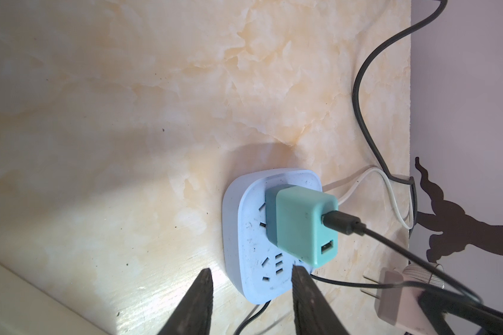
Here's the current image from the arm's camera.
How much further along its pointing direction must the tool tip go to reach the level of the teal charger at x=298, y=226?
Still 0.035 m.

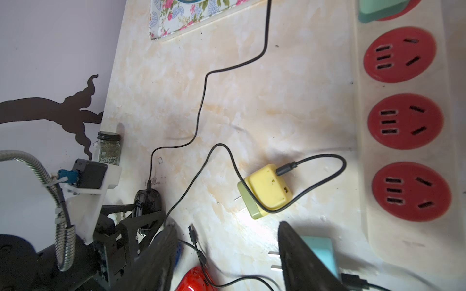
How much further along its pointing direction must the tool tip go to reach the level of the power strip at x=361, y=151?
Still 0.050 m.

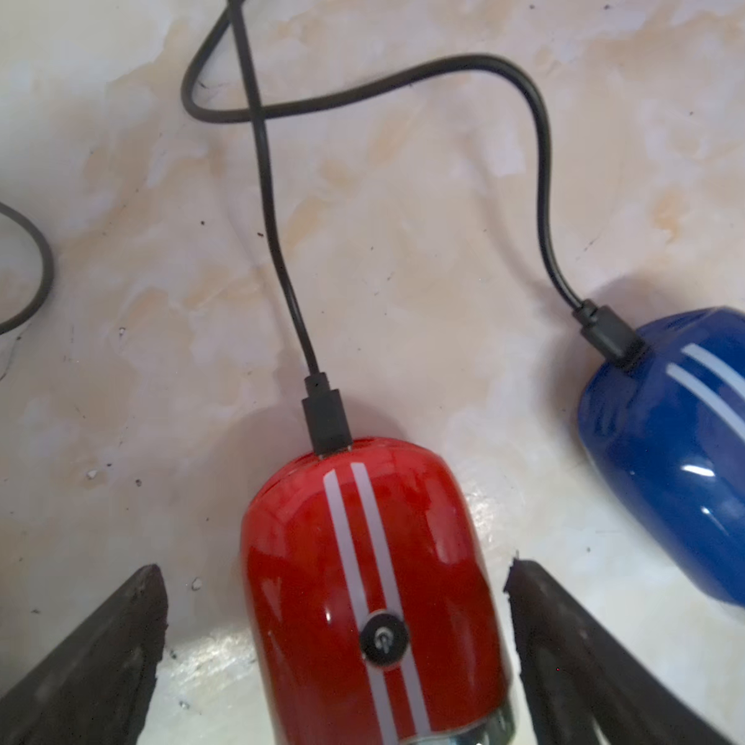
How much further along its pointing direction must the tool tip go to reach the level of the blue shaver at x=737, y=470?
Still 0.012 m.

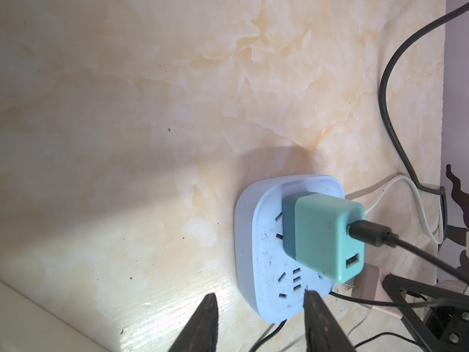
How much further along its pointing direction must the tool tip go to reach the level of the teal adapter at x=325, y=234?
Still 0.033 m.

